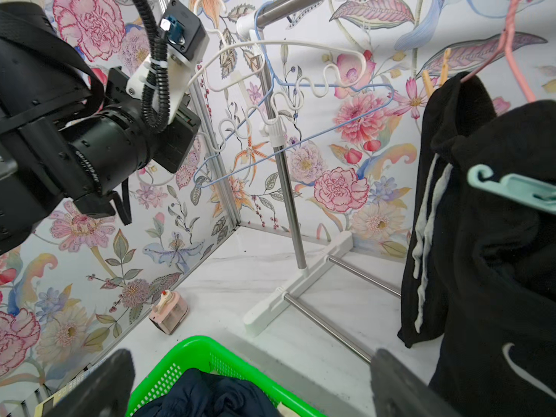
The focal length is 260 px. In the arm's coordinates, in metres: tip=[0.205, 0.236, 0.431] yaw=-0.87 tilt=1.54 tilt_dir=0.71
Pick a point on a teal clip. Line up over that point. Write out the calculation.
Teal clip: at (541, 189)
Where the gripper would land: below the image
Gap right in the image ≈ 0.172 m
Gap up in the image ≈ 0.081 m
Image right, in the arm's axes = (cos(yaw), sin(yaw)) = (cos(-0.87), sin(-0.87)) = (0.645, -0.764)
Image up, in the arm's axes = (-sin(yaw), cos(yaw)) = (0.764, 0.645)
Move = gap right × image right + gap up × image up = 0.172 × (0.645, -0.764) + 0.081 × (0.764, 0.645) = (0.173, -0.079) m
Goal = tip + move = (0.205, 0.236) + (0.173, -0.079) = (0.378, 0.157) m
Distance to move = √(0.173² + (-0.079)²) = 0.190 m
Lined up before the move (within 0.02 m)? 0.190 ≥ 0.02, so no
